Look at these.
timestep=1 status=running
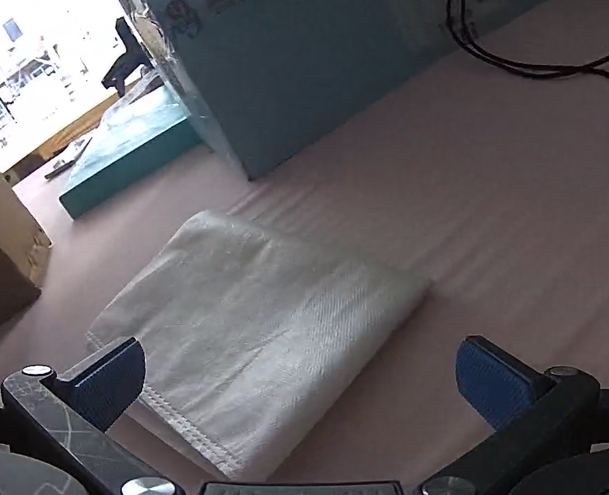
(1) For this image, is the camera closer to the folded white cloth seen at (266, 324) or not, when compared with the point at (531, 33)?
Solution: yep
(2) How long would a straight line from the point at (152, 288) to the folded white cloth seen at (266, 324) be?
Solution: 0.096 meters
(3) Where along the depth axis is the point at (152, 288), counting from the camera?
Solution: 0.297 meters
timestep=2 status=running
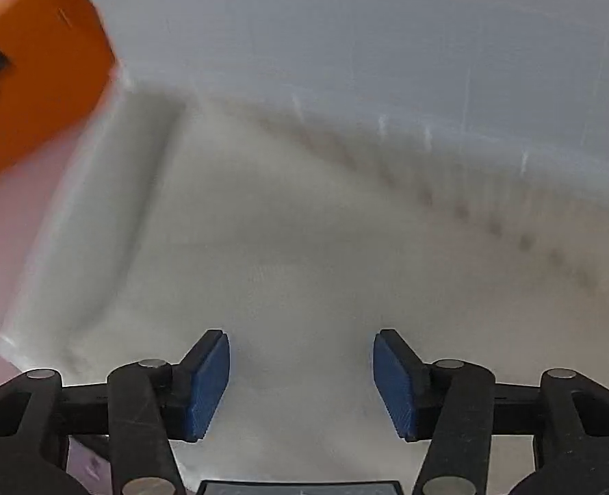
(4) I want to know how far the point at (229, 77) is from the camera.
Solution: 0.152 meters
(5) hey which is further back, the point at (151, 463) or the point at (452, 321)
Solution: the point at (452, 321)
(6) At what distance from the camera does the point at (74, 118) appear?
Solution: 0.280 meters
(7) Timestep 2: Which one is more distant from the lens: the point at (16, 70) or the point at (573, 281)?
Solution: the point at (16, 70)
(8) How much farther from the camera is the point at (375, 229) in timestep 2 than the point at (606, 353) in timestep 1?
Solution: 0.046 meters
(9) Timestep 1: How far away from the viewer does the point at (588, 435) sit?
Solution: 0.080 meters
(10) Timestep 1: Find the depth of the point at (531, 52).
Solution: 0.364 meters
